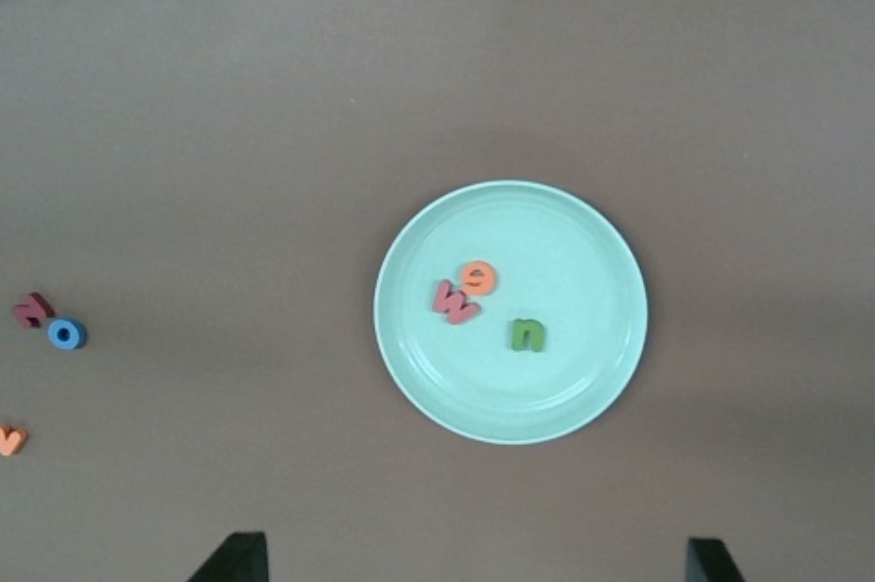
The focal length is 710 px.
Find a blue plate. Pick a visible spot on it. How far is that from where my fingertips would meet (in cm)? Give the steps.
Where the fingertips would meet: pixel (483, 553), depth ≈ 16.4 cm
Blue plate: pixel (568, 274), depth ≈ 52.6 cm
Ahead = object depth − fingertip depth = 52.6 − 16.4 = 36.2 cm
Right of the fingertips ≈ 3.9 cm
Down from the fingertips ≈ -7.5 cm
Distance = √(ahead² + right² + down²) = √(36.2² + 3.9² + (-7.5)²) = 37.2 cm
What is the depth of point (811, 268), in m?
0.521
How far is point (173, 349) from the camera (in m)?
0.566
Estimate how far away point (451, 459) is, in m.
0.575
